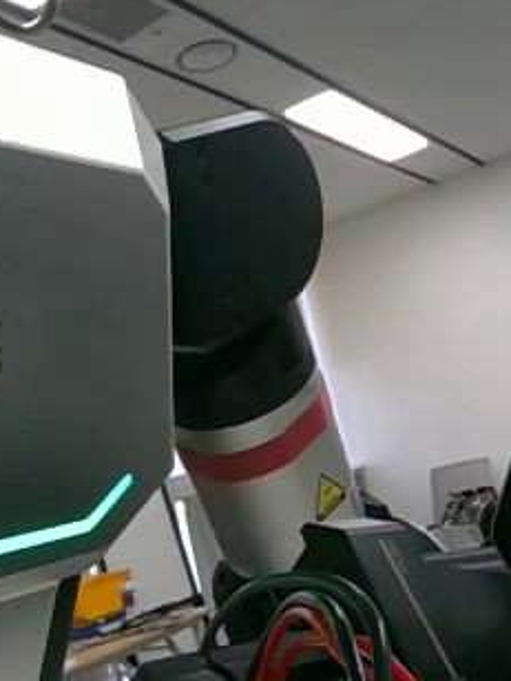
Identify whichever of the point at (430, 56) and the point at (496, 604) lies farther from the camera. Answer in a sentence. -> That's the point at (430, 56).
Identify whichever of the point at (16, 226) and the point at (191, 237) lies farther from the camera. Answer in a sentence. -> That's the point at (191, 237).
How far away from the viewer does the point at (416, 553) sit? Tell me briefly. -> Looks like 259 millimeters.
Measure the straight-line distance from the point at (416, 553) to the point at (496, 604). Tell me briefly. -> Best guess: 27 millimeters.
